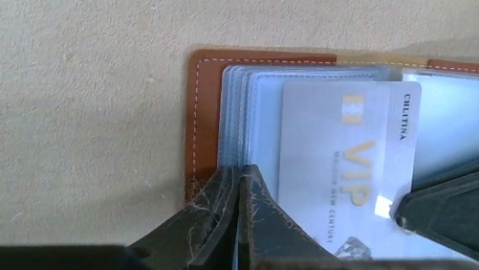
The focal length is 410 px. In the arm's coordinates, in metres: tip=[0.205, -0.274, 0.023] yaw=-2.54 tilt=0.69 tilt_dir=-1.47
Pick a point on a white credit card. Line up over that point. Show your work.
White credit card: pixel (349, 121)
Where the gripper would land: (229, 162)
Gap right in the picture ≈ 0.043 m
Gap up in the picture ≈ 0.017 m
Picture right, in the arm's axes = (cos(yaw), sin(yaw)) = (cos(-2.54), sin(-2.54)) = (-0.824, -0.566)
Picture up, in the arm's axes = (-sin(yaw), cos(yaw)) = (0.566, -0.824)
Move = gap right × picture right + gap up × picture up = 0.043 × (-0.824, -0.566) + 0.017 × (0.566, -0.824) = (-0.026, -0.038) m
Target = tip + move = (0.205, -0.274) + (-0.026, -0.038) = (0.179, -0.312) m
Distance to move = √((-0.026)² + (-0.038)²) = 0.046 m
Lined up already (within 0.02 m)? 0.046 ≥ 0.02, so no
